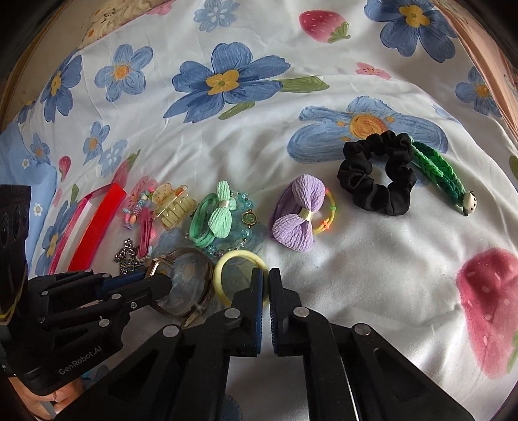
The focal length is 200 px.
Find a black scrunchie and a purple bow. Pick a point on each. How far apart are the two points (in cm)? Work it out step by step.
Black scrunchie: pixel (392, 199), depth ~ 11.2 cm
Purple bow: pixel (303, 196), depth ~ 12.4 cm
Gap in the image plane ~ 6.1 cm
Depth gap = 12.4 - 11.2 = 1.2 cm
Total distance = sqrt(gap in the image plane**2 + depth gap**2) = sqrt(6.1**2 + 1.2**2) = 6.2 cm
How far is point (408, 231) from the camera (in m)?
0.109
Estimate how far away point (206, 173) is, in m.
0.206
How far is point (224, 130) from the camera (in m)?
0.241
